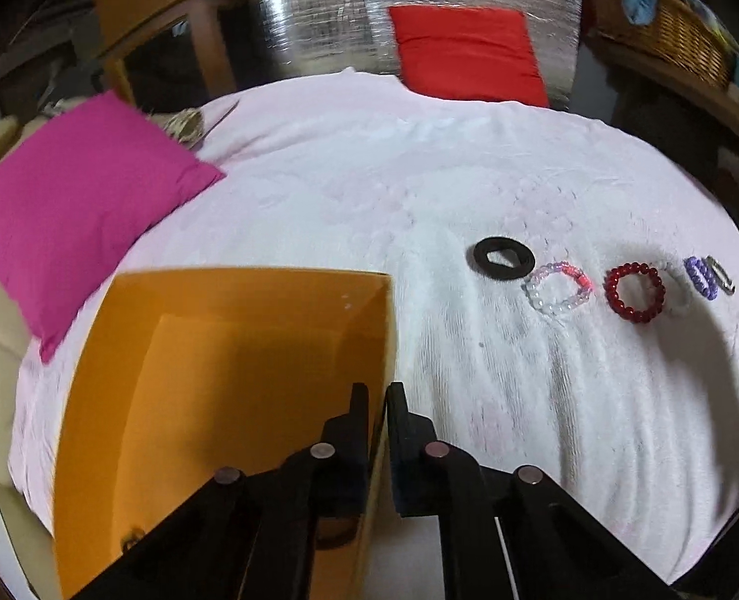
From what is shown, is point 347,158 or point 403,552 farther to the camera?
point 347,158

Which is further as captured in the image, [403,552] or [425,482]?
[403,552]

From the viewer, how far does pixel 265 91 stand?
479 millimetres

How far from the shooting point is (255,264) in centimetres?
24.5

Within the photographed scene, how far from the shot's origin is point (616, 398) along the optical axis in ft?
0.438

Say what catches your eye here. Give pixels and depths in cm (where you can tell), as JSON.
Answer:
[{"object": "orange box", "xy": [214, 340], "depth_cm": 18.7}, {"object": "magenta cushion", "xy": [71, 192]}]

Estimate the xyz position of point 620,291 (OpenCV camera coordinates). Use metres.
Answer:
(0.196, -0.010, 0.179)

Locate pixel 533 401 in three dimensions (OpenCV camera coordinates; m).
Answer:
(0.092, 0.056, 0.146)

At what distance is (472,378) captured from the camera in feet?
0.525

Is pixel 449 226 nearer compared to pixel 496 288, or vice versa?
pixel 496 288

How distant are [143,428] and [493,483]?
214 millimetres

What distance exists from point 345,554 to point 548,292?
20.6 centimetres

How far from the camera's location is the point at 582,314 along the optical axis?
17.3 centimetres

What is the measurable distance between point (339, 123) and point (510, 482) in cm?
52.7

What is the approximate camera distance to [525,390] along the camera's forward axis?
0.151 m

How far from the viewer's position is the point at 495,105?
47.5 cm

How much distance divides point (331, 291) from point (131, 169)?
1.273 feet

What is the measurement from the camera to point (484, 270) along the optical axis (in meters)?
0.209
